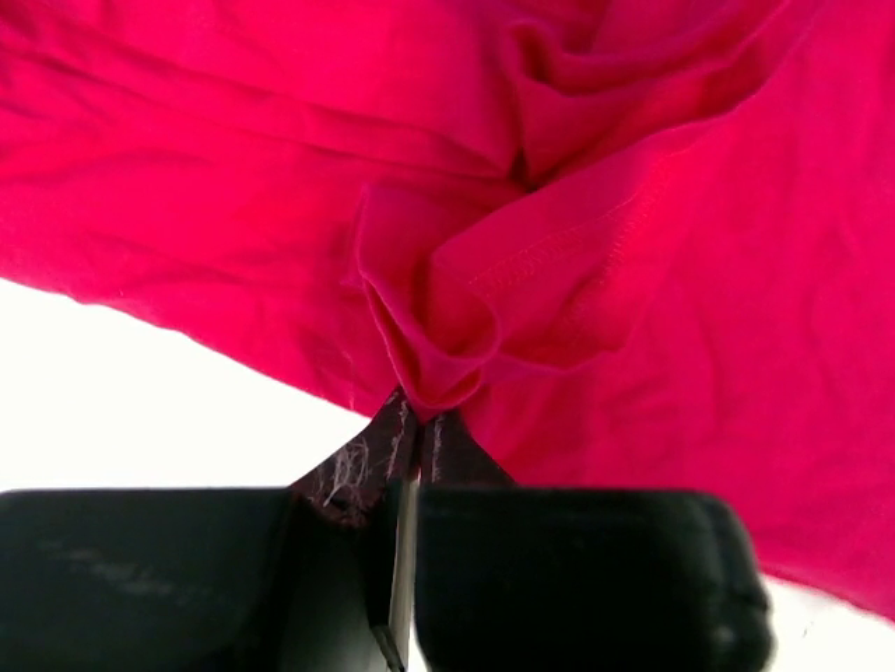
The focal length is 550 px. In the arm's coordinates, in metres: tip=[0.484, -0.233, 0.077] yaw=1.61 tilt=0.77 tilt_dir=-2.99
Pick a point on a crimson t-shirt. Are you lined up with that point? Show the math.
Crimson t-shirt: at (628, 280)
Spot straight below the gripper: (440, 379)
Error right in the picture ≈ 0.057 m
Error up in the picture ≈ 0.034 m
Picture right, in the arm's axes = (cos(yaw), sin(yaw)) = (cos(1.61), sin(1.61)) = (-0.039, 0.999)
Picture up, in the arm's axes = (-sin(yaw), cos(yaw)) = (-0.999, -0.039)
Move = error right × picture right + error up × picture up = 0.057 × (-0.039, 0.999) + 0.034 × (-0.999, -0.039) = (-0.036, 0.056) m
New position = tip + move = (0.484, -0.233) + (-0.036, 0.056) = (0.448, -0.177) m
Length of the move = √((-0.036)² + 0.056²) = 0.067 m
Lined up (within 0.02 m)? 0.067 ≥ 0.02, so no
